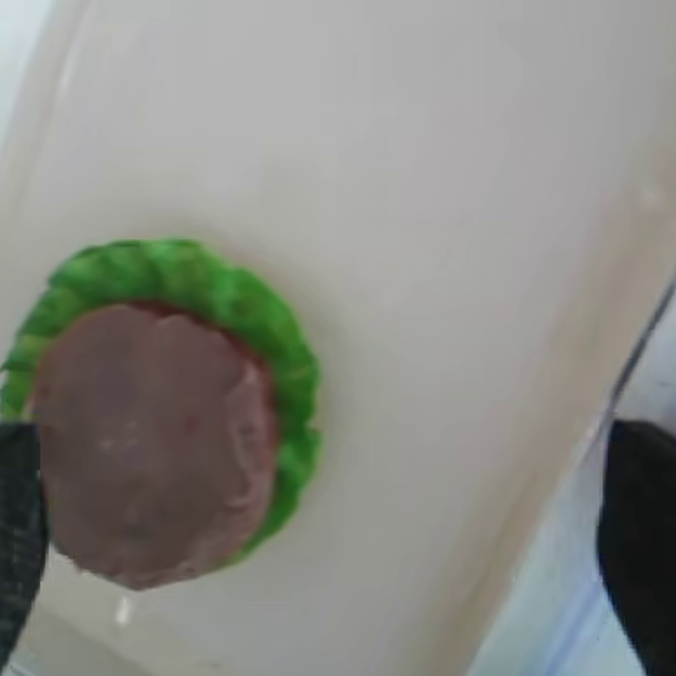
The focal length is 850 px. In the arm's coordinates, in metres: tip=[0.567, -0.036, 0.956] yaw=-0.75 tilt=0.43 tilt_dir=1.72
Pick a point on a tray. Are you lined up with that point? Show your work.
Tray: pixel (460, 261)
Spot straight below the gripper: (491, 327)
Gap right in the image ≈ -0.011 m
Gap up in the image ≈ 0.020 m
Image right, in the arm's axes = (cos(yaw), sin(yaw)) = (cos(-0.75), sin(-0.75)) = (0.732, -0.682)
Image up, in the arm's axes = (-sin(yaw), cos(yaw)) = (0.682, 0.732)
Move = gap right * image right + gap up * image up = -0.011 * (0.732, -0.682) + 0.020 * (0.682, 0.732) = (0.006, 0.022) m
New position = tip + move = (0.567, -0.036) + (0.006, 0.022) = (0.573, -0.014) m
Length of the move = sqrt(0.006^2 + 0.022^2) = 0.023 m
Lined up (within 0.02 m)? 0.023 >= 0.02, so no
